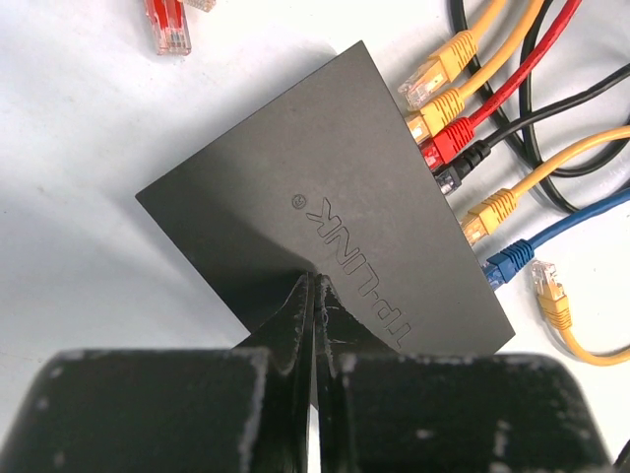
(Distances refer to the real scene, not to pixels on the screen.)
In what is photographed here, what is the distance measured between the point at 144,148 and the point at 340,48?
0.288 feet

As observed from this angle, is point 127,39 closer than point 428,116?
Yes

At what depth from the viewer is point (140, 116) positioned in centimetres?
14.0

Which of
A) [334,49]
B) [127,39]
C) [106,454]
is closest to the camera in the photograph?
[106,454]

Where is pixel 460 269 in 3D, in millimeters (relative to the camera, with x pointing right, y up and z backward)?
(63, -13, -169)

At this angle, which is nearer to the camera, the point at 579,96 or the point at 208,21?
the point at 208,21

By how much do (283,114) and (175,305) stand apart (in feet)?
0.290

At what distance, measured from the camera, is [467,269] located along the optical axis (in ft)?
0.559

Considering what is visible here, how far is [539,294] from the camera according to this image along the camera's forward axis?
0.707 ft

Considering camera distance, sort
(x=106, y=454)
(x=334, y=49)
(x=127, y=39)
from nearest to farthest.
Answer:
(x=106, y=454), (x=127, y=39), (x=334, y=49)

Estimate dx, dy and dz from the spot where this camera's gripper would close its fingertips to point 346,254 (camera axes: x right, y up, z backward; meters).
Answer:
(0.013, 0.012, -0.001)

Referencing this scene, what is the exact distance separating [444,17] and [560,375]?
0.179 meters

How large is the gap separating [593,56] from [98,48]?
233 mm

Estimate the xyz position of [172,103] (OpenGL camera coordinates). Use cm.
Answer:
(-5.4, 5.0, -14.2)

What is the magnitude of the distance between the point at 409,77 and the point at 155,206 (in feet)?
0.396

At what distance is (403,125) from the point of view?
0.482 ft

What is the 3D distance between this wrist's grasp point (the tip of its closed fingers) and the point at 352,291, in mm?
17

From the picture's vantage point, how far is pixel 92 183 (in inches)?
5.49

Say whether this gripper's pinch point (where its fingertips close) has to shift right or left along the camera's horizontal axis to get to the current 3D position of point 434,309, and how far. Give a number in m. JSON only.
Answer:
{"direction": "right", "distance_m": 0.053}

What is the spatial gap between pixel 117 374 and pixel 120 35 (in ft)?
0.456

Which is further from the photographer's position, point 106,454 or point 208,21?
point 208,21

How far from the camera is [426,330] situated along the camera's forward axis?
6.70 inches

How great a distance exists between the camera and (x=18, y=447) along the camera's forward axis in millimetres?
30

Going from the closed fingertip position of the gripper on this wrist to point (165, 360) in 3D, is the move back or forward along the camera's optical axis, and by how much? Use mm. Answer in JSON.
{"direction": "back", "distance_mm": 115}

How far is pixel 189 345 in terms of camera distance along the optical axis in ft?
0.537

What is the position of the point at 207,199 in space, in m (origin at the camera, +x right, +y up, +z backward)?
(-0.038, 0.014, -0.131)

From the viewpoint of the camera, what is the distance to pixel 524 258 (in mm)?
188
